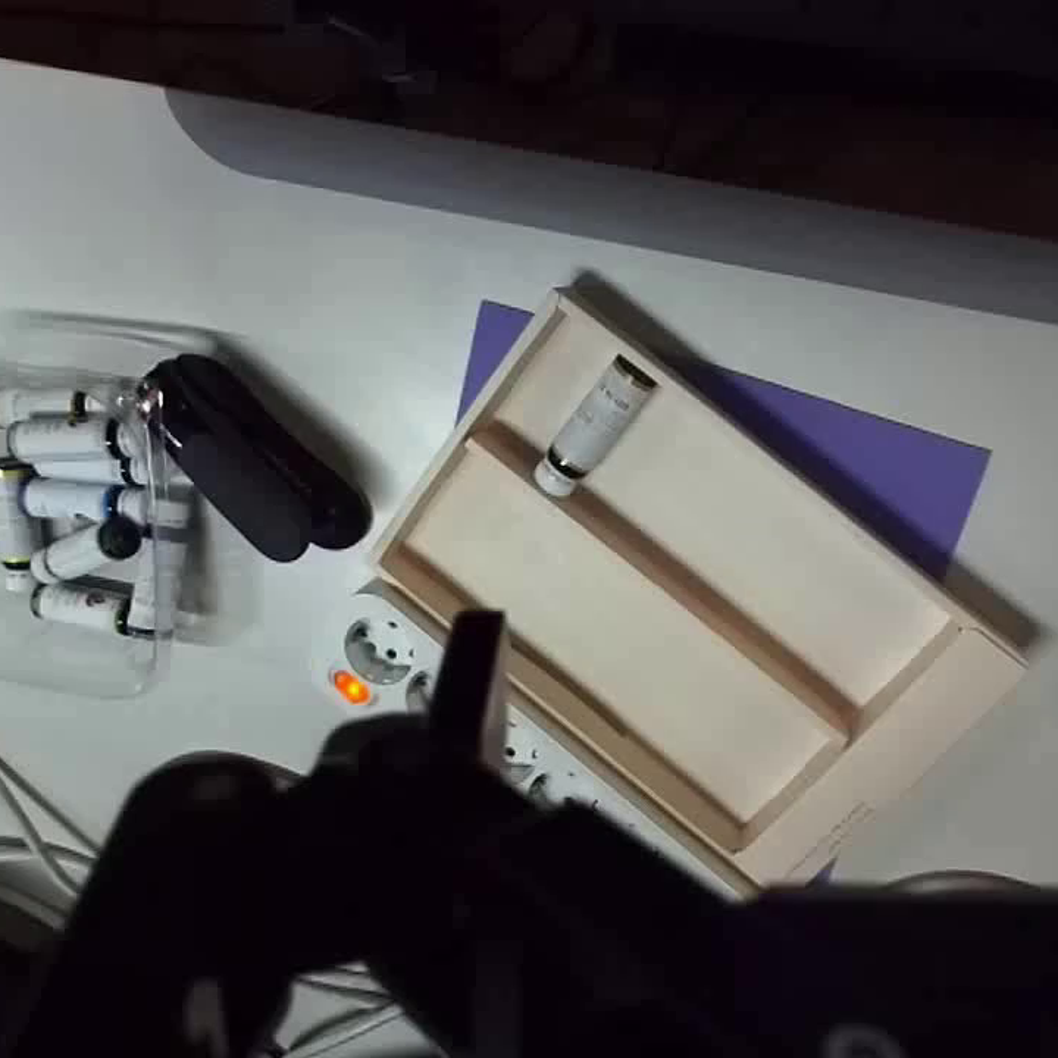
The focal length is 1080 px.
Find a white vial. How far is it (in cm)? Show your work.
Location: (603, 418)
Endpoints: (544, 495), (638, 369)
Size in pixels = sqrt((638 - 544)^2 + (495 - 369)^2) = 157 px
Real size ≈ 7.9 cm
Distance from the camera = focal length * real size / size in pixels = 1080 * 7.9 / 157 = 54.3 cm
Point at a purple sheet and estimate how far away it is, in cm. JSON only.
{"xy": [875, 456], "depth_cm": 51.3}
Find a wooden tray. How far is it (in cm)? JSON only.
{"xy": [889, 742], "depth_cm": 53.2}
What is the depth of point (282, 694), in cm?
64.1
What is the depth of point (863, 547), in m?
0.522
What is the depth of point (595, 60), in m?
1.272
